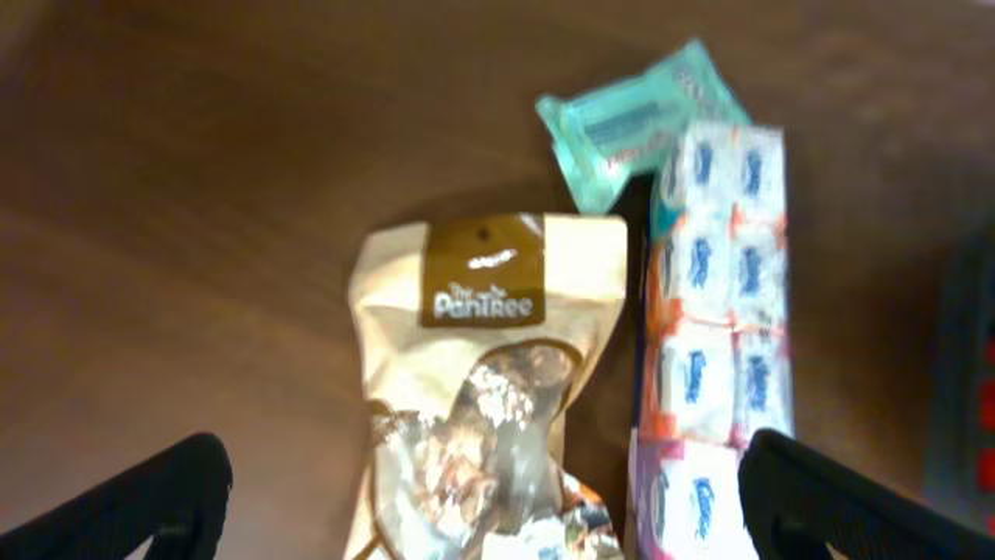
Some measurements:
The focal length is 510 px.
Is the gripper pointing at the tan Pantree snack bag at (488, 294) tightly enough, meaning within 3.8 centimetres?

no

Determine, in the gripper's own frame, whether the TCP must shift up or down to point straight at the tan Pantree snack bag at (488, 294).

down

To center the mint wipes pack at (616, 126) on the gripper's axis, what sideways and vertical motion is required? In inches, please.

right 2.8 inches and up 0.9 inches

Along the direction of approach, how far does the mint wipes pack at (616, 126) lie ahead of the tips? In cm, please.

23.9 centimetres

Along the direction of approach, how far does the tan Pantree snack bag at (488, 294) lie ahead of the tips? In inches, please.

6.9 inches

